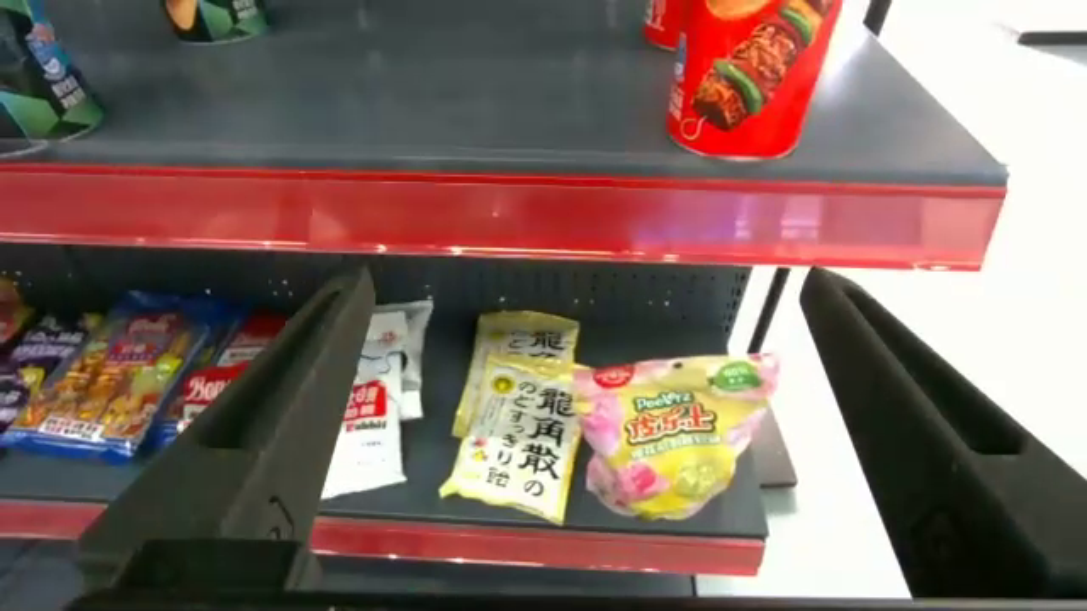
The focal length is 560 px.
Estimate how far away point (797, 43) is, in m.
0.227
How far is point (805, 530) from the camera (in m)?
1.084
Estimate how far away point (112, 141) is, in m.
0.280
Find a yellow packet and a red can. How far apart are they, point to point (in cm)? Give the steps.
Yellow packet: at (518, 447), depth ≈ 61.1 cm
Red can: at (658, 33), depth ≈ 36.3 cm
Difference in the image plane ≈ 34.6 cm
Depth difference = 61.1 − 36.3 = 24.8 cm
Straight-line distance = √(difference in the image plane² + depth difference²) = √(34.6² + 24.8²) = 42.6 cm
